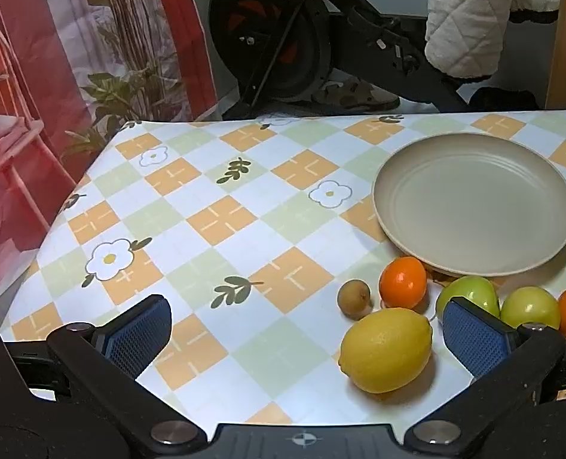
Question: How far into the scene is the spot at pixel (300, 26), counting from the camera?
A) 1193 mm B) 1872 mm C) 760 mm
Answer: A) 1193 mm

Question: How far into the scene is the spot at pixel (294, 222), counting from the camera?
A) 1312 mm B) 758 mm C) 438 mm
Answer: C) 438 mm

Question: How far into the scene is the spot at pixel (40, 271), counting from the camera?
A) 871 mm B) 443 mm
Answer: B) 443 mm

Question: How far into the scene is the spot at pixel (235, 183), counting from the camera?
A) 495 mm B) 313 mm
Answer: A) 495 mm

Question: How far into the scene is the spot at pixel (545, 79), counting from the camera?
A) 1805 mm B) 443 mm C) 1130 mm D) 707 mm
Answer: C) 1130 mm

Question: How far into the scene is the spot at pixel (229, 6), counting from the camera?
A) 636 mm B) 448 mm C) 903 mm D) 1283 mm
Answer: D) 1283 mm

